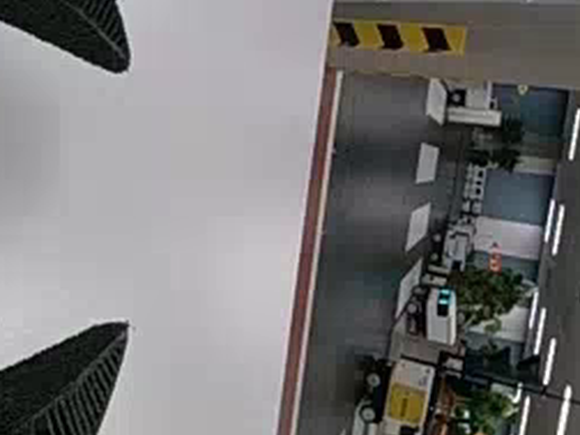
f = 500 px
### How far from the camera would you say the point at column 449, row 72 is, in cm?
238.3 cm

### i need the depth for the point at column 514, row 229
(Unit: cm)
1286.1 cm

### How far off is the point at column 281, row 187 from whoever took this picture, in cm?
47.4 cm

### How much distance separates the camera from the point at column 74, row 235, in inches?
10.2 in

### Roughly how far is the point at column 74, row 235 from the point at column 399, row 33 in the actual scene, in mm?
1966 mm

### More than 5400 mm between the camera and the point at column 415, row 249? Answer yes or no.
yes

